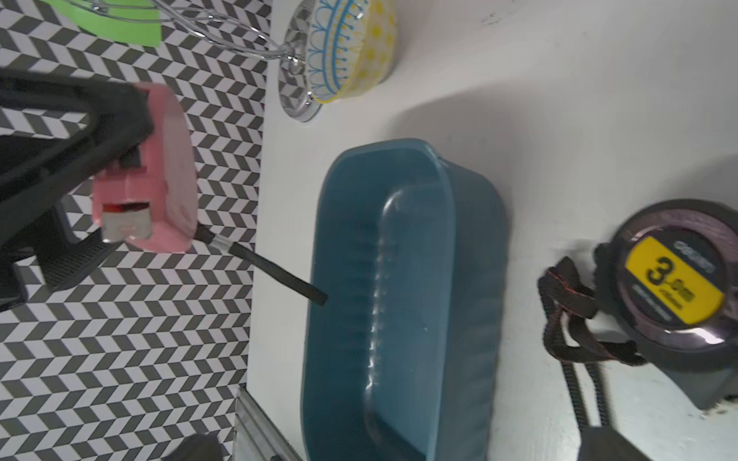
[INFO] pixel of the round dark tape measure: (700,280)
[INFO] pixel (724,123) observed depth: 15 cm.
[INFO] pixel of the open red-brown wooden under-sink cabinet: Not visible.
